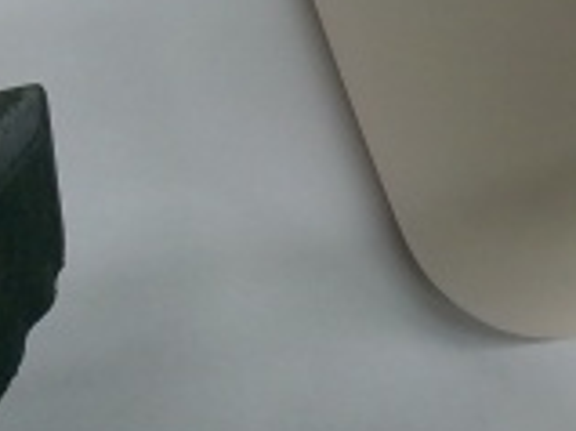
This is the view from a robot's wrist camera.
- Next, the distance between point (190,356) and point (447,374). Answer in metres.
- 0.057 metres.
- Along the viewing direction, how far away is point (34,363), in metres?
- 0.155 metres.
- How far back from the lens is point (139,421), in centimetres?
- 15.4 centimetres.
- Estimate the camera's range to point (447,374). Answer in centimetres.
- 17.6 centimetres.
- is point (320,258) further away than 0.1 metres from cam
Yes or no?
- Yes.
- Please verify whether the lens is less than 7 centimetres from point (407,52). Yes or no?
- No.
